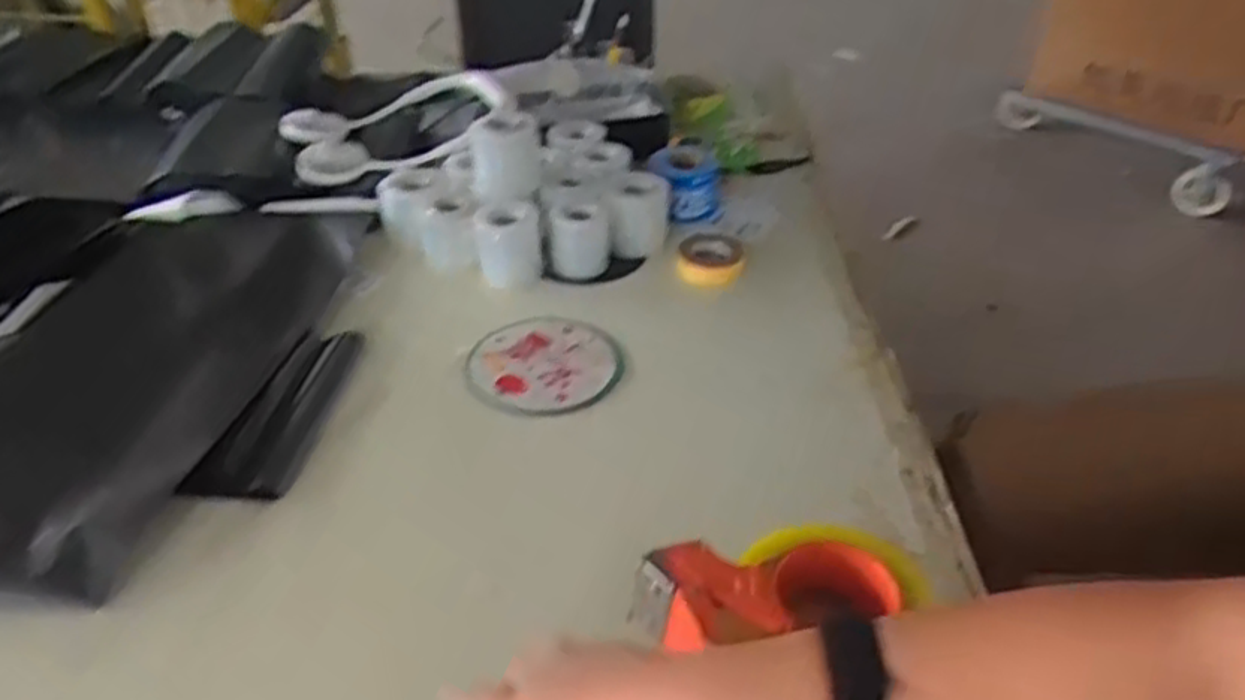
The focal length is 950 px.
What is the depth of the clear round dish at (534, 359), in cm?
85.6
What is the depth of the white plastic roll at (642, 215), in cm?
100.1
